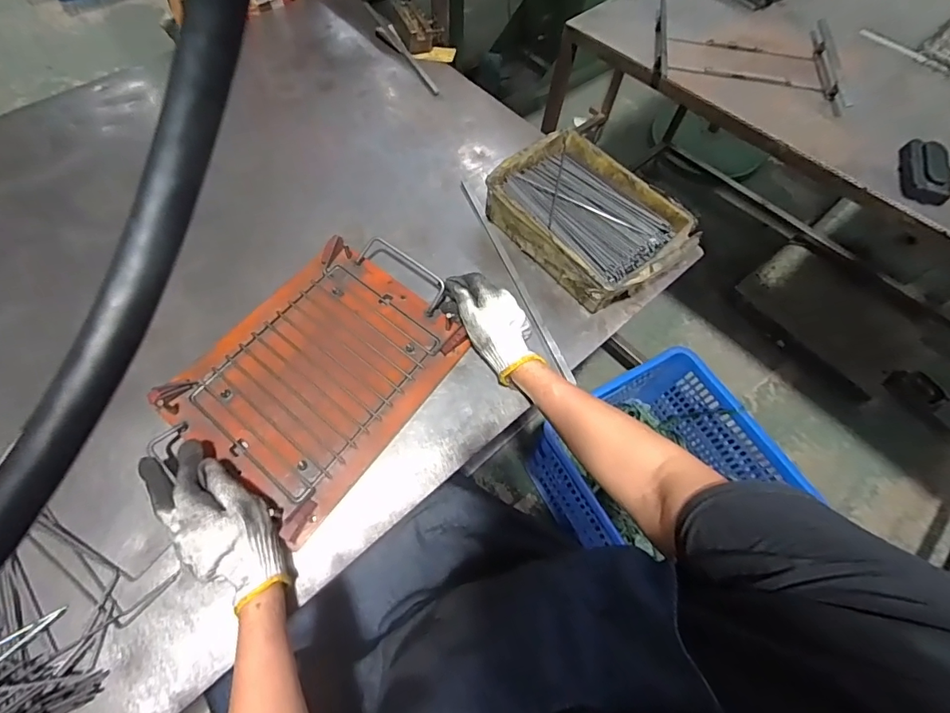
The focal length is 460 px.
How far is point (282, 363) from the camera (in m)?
0.552
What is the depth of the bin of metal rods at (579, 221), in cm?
66.1
